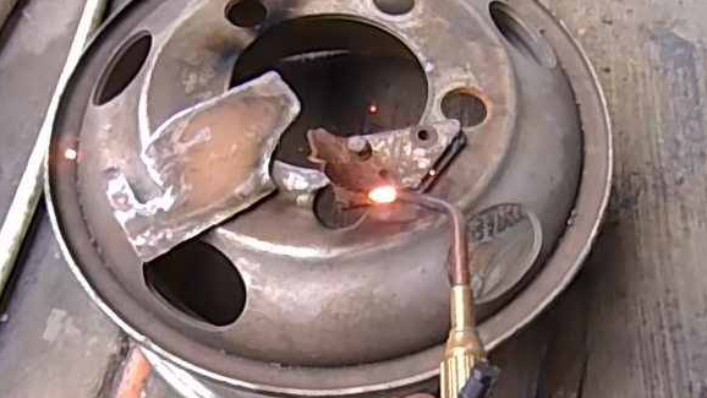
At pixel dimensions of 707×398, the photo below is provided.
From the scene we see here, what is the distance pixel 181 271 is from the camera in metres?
0.690

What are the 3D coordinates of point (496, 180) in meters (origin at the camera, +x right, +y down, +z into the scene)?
(0.099, -0.013, 0.482)

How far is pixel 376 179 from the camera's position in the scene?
1.538 ft

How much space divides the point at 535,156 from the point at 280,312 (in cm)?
21.2

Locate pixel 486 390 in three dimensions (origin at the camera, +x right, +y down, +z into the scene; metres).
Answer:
(0.057, 0.081, 0.301)

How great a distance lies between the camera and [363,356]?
46.0cm

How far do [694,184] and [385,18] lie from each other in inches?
15.10

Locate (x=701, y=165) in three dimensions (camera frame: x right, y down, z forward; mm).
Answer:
(365, -35, 721)

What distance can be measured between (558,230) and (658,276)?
0.227 m

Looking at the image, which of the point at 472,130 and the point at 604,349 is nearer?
the point at 472,130

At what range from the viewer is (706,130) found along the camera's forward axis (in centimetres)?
74.1

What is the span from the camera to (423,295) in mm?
461

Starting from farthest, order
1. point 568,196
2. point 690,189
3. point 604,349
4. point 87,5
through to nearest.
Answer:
point 87,5 > point 690,189 > point 604,349 > point 568,196

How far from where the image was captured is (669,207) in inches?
27.57

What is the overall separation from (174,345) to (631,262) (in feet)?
1.437

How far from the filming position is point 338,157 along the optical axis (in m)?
0.469

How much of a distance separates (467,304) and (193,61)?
0.965 ft

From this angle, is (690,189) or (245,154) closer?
(245,154)

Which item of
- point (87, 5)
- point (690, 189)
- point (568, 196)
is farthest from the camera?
point (87, 5)

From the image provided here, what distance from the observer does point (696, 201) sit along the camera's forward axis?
2.305ft

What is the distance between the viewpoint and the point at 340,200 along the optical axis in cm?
46.6

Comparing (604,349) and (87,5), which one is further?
(87,5)

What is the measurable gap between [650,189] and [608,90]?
0.428 ft
